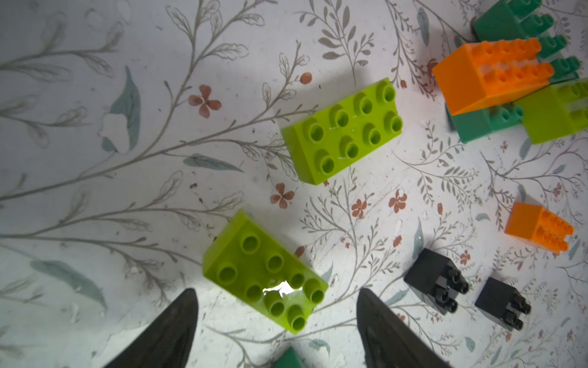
Q1. If you trim the photo inward from its left edge, which gets cut off first, the orange lego brick at 491,73 or the lime green brick at 248,265?
A1. the lime green brick

Q2. The gripper is over the orange lego brick at 491,73 and must go to the lime green brick at 248,265. Which way across the image should it move, left or right?
A2. left

